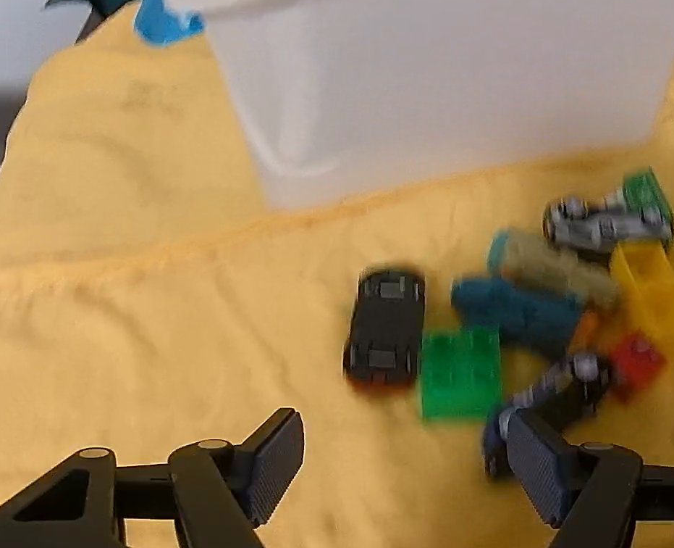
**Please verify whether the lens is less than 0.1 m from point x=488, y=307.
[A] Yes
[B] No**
[B] No

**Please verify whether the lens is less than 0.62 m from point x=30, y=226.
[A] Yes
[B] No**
[A] Yes

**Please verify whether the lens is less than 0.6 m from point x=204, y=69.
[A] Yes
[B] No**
[A] Yes

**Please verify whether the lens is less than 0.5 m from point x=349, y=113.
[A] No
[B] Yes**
[B] Yes

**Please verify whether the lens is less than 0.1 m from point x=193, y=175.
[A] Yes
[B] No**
[B] No

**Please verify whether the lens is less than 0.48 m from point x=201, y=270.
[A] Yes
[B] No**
[A] Yes

